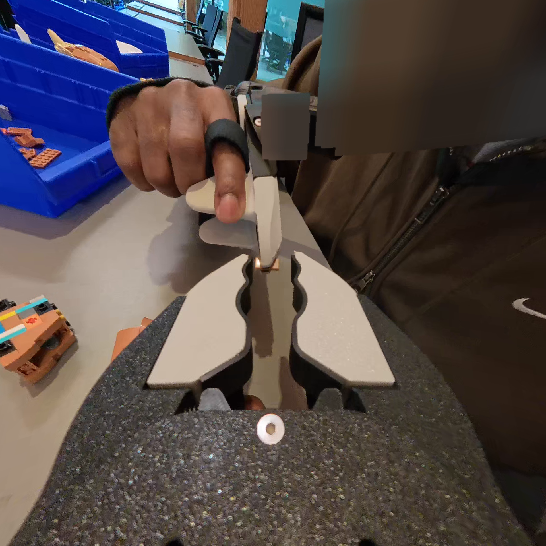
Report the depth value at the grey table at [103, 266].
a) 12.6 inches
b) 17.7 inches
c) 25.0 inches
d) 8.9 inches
d)

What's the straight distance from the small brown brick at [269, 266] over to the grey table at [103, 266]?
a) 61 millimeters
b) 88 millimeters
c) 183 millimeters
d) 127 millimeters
c)

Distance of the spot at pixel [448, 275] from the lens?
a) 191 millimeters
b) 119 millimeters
a)

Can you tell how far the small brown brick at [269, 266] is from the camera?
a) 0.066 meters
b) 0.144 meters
b)

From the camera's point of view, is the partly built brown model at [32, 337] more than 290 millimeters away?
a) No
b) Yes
a)

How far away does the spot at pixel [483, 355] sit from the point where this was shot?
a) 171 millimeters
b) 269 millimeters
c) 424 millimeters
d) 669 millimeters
a)

